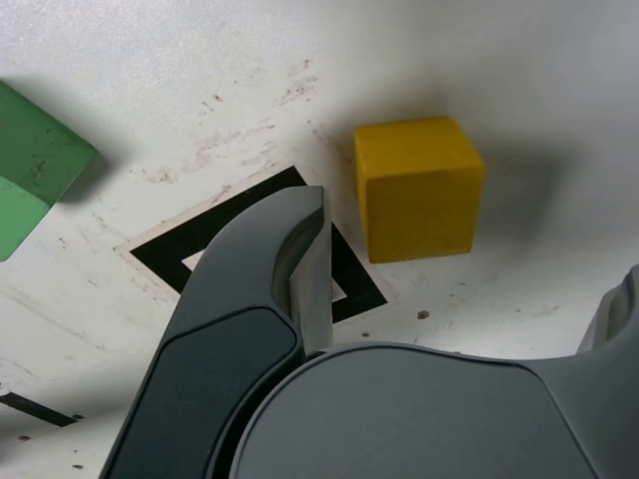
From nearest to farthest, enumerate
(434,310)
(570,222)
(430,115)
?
(430,115), (570,222), (434,310)

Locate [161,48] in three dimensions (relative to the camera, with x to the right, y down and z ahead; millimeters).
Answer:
(-53, -66, 133)

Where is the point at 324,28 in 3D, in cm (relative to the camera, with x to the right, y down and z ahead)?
(0.3, -7.2, 13.1)

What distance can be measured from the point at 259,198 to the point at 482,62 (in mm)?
104

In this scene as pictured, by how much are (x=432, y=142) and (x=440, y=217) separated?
0.027 metres

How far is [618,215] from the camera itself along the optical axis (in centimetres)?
18.9

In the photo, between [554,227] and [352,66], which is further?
[554,227]

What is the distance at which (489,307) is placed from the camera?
233 millimetres

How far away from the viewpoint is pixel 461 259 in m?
0.206

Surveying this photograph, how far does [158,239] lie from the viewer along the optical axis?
189mm

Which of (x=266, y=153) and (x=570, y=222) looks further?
(x=570, y=222)

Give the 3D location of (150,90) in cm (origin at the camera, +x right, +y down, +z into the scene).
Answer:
(-6.1, -5.5, 14.3)

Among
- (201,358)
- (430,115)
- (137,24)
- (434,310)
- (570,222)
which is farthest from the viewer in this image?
(434,310)

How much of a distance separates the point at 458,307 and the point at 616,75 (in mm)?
137

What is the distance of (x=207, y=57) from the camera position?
136 millimetres

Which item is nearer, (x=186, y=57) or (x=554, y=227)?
(x=186, y=57)

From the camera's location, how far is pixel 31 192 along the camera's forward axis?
0.125 m

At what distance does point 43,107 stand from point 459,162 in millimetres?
153

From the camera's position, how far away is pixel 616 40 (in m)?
0.137

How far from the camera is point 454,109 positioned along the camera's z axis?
5.96 inches

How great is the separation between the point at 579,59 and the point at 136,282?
22.2 centimetres

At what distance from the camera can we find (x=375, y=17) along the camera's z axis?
0.425 ft

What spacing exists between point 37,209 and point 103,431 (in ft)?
0.894
